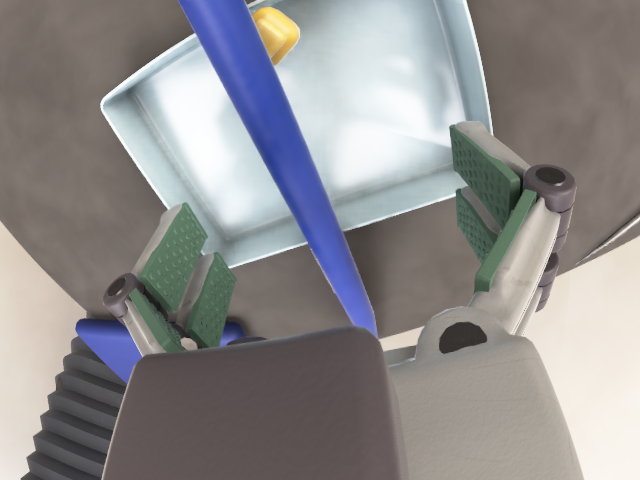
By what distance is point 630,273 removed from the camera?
0.750 m

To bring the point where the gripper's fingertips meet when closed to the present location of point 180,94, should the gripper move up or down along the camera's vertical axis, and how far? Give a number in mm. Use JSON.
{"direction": "up", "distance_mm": 65}

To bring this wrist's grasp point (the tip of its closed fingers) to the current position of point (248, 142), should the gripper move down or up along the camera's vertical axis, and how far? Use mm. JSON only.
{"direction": "up", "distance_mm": 41}

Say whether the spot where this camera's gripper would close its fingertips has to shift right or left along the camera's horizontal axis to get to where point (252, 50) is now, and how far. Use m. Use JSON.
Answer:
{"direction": "left", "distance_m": 0.023}

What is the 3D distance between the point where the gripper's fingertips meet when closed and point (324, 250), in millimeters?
24

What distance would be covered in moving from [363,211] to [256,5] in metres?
0.116

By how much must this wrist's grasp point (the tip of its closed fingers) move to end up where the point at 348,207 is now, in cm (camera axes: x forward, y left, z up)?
(4.6, -1.3, 0.7)

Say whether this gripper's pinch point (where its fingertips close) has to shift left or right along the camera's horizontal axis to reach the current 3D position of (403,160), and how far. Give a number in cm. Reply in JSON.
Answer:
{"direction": "right", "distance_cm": 4.4}

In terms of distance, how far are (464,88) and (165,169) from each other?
0.167m

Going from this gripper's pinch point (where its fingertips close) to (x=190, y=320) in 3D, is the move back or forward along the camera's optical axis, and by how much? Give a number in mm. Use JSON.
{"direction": "back", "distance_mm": 18}

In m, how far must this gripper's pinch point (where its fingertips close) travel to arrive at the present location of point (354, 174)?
0.053

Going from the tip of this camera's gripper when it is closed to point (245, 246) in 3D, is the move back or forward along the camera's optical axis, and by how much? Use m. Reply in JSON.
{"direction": "forward", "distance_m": 0.058}

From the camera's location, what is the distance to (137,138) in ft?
0.468

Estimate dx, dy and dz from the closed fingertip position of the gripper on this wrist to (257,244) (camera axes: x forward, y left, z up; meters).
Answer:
(0.055, 0.041, -0.015)

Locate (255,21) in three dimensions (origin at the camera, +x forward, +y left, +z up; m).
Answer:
(0.089, 0.022, 0.074)

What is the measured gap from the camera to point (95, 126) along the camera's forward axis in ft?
0.502

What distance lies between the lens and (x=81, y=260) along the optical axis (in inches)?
8.77

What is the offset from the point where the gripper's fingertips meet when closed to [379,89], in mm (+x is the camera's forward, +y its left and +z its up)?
(12, -27, 64)

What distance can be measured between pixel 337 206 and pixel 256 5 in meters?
0.118

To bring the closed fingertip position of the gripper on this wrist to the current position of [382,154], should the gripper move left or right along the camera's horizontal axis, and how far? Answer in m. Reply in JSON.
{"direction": "right", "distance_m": 0.031}
